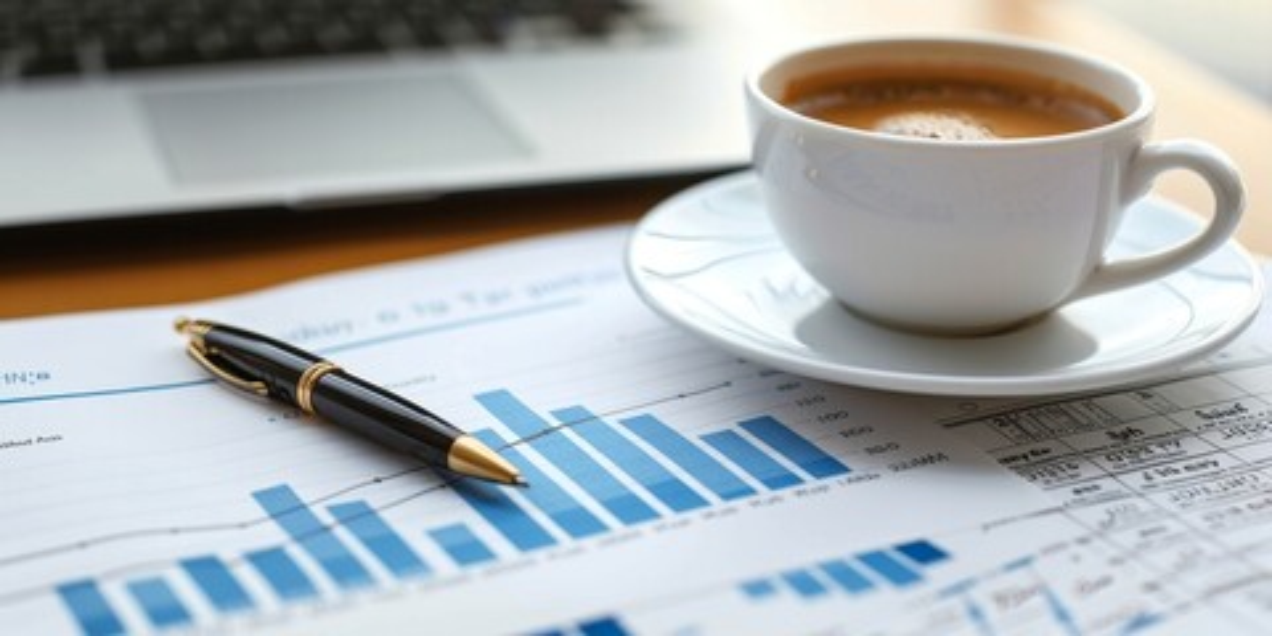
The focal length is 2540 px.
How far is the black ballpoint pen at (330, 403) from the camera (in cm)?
59.2
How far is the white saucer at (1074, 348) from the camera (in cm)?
62.1
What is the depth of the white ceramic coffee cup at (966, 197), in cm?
59.6
